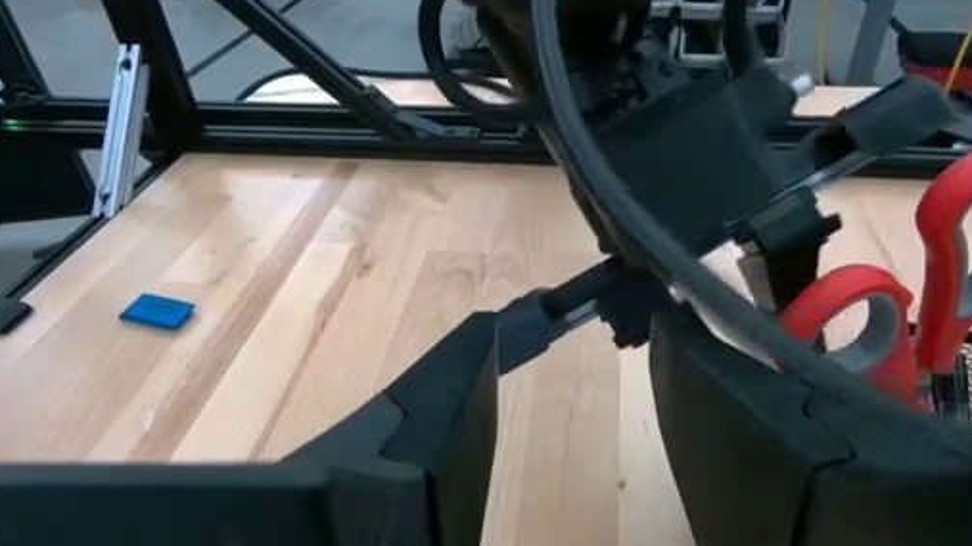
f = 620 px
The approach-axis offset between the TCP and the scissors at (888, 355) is 6.3 cm.
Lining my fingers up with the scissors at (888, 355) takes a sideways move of 10.2 cm to the right.
